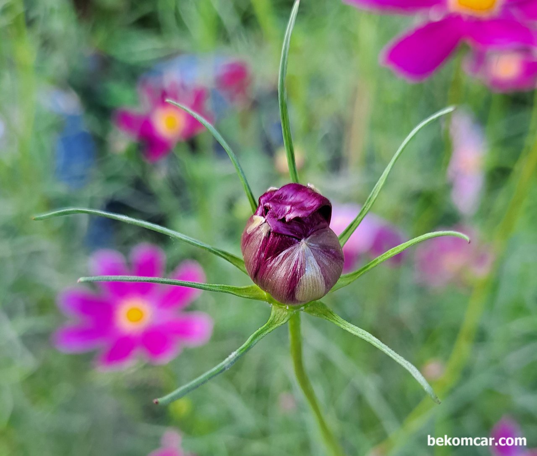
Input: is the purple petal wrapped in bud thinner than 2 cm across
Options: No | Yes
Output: Yes
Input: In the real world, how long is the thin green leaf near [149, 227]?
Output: 2.0 cm
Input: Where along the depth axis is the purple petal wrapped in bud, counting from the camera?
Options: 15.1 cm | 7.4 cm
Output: 7.4 cm
